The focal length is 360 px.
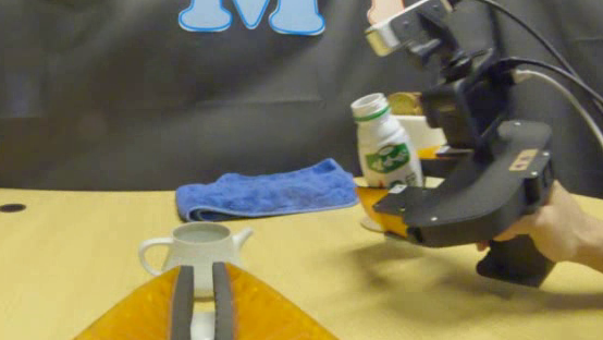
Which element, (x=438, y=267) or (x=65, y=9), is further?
(x=65, y=9)

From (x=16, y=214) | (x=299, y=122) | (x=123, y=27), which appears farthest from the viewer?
(x=299, y=122)

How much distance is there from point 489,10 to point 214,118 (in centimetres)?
93.9

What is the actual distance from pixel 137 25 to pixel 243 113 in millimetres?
307

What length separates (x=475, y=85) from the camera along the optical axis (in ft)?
0.849

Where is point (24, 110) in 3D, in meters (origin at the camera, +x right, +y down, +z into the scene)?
(-0.538, -0.117, 0.529)

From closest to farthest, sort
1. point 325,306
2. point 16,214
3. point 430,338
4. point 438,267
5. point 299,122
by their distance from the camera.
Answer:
point 430,338 → point 325,306 → point 438,267 → point 16,214 → point 299,122

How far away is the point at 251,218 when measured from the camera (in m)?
0.587

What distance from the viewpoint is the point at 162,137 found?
0.679 m

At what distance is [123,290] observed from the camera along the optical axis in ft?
1.014

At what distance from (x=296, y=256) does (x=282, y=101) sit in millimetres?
444

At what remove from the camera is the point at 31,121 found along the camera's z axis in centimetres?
54.2

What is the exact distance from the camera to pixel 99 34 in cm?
55.6

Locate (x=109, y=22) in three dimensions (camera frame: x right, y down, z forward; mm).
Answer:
(-366, -326, 558)

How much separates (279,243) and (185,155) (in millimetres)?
345

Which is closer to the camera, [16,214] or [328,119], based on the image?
[16,214]

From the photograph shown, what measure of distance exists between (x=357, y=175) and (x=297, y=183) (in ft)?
0.867

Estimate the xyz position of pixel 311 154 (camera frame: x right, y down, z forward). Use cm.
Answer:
(2.5, -4.1, 83.5)

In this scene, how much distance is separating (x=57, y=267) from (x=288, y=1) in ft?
2.419

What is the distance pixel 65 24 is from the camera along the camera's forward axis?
0.517m

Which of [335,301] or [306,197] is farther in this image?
[306,197]

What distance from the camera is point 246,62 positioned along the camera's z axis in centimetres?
71.1

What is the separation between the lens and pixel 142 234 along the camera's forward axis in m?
0.467
